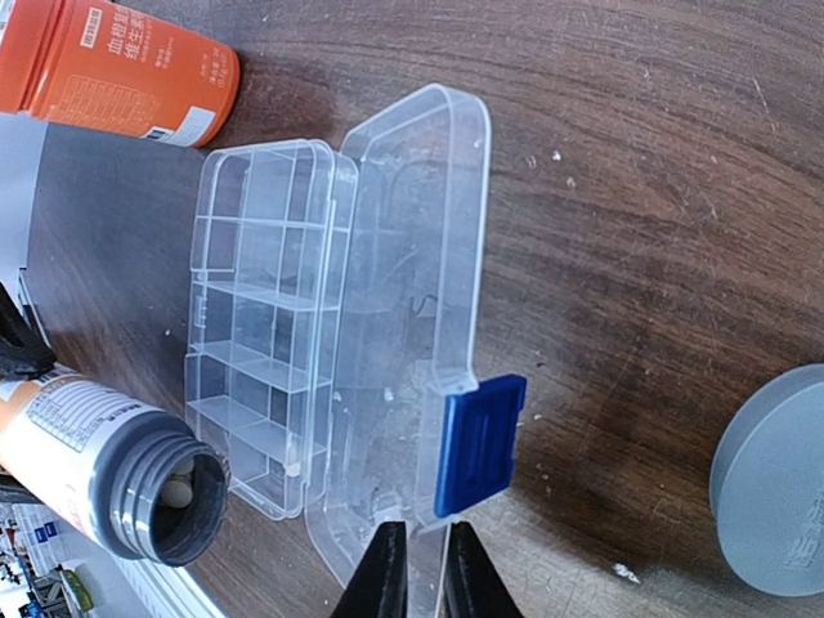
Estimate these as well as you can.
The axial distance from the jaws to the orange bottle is 7.3 centimetres.
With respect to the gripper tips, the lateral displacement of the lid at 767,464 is 6.7 centimetres to the right.
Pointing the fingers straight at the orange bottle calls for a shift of 11.7 centimetres to the left and 12.2 centimetres up.
